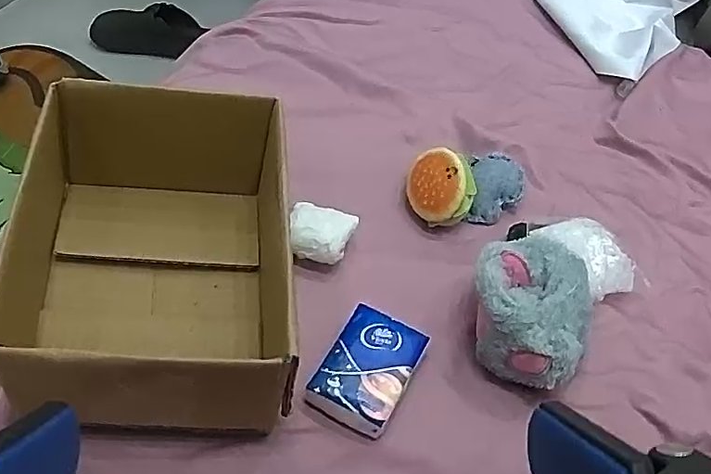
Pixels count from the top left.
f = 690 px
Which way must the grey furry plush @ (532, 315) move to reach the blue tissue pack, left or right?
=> Left.
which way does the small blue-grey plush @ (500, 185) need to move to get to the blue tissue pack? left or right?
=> Left.
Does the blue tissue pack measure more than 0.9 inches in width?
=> Yep.
